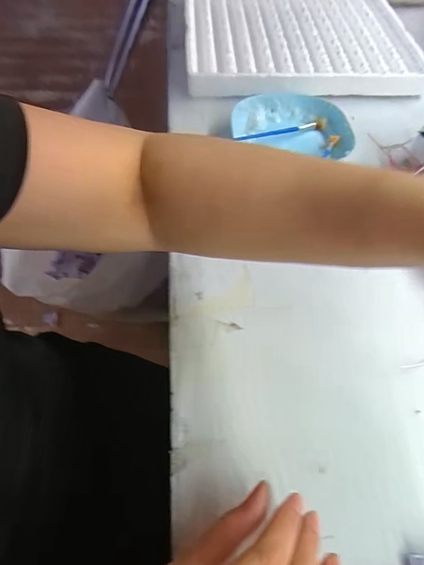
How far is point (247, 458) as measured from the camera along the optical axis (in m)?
0.244

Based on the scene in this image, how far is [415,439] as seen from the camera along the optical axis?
252 mm

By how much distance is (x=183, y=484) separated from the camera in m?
0.238

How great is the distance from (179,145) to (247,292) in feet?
0.452

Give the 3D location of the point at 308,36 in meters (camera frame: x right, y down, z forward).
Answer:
(0.143, -0.357, 0.523)

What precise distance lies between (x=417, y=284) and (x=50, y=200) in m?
0.298

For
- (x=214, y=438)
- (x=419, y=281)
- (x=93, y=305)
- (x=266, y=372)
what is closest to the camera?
(x=214, y=438)

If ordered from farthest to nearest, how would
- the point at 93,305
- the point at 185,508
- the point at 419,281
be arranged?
the point at 93,305, the point at 419,281, the point at 185,508

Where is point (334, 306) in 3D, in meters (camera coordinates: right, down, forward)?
(0.103, 0.021, 0.300)

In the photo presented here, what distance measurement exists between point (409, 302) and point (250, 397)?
0.161m

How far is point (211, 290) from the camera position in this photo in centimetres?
31.6

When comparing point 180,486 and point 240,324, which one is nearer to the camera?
point 180,486

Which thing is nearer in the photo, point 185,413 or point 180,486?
point 180,486

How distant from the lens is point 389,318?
297 millimetres

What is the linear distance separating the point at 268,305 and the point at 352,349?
75 millimetres

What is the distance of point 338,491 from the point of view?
0.235m

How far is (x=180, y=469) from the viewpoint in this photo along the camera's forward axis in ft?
0.795

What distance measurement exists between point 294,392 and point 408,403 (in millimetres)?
85

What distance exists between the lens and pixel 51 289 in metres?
0.675

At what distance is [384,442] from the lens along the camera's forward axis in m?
0.251

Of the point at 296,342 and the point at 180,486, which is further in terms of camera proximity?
the point at 296,342

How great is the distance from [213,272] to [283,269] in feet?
0.204

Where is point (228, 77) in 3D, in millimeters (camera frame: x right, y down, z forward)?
(22, -257, 454)
